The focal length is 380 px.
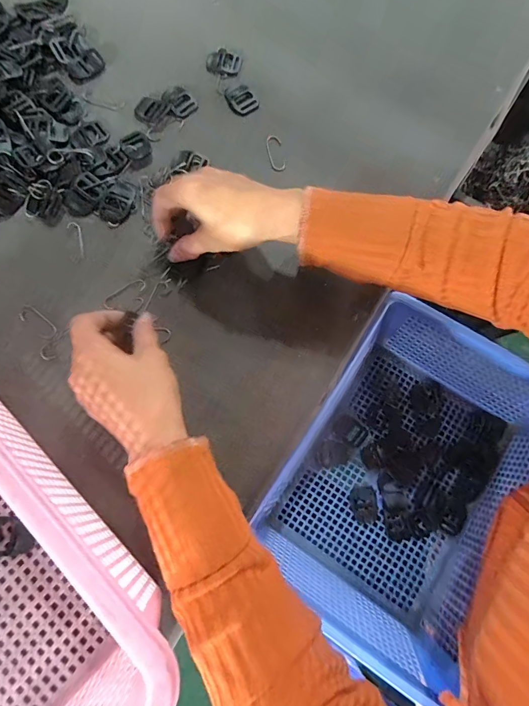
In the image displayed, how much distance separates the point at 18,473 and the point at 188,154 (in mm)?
333

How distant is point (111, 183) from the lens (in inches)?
15.09

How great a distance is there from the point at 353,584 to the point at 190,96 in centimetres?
56.5

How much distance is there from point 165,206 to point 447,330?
11.69 inches

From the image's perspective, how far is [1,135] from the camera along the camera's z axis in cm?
38.7

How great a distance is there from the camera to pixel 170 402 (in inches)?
10.56

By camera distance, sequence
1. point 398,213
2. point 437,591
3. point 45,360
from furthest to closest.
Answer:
point 437,591 > point 45,360 > point 398,213

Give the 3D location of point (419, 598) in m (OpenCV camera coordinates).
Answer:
(0.167, 0.264, 0.404)

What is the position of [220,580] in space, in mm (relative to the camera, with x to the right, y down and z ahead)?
(-27, 140, 232)

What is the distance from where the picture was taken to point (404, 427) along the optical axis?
1.476 feet

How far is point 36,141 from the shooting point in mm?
389

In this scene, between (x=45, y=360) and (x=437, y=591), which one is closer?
(x=45, y=360)

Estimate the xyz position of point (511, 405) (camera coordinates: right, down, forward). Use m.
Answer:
(0.276, 0.059, 0.415)

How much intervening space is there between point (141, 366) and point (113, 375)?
2.0 cm

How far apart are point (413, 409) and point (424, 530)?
0.443ft

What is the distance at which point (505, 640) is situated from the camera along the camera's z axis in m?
0.203

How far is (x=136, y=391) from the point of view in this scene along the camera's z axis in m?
0.261

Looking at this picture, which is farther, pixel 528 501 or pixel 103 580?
pixel 528 501

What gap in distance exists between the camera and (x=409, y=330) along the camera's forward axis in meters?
0.417

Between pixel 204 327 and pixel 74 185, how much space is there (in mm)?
197

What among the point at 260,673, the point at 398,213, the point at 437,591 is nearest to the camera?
the point at 260,673

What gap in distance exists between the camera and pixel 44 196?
1.243ft

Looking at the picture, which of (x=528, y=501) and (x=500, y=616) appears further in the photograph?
(x=528, y=501)
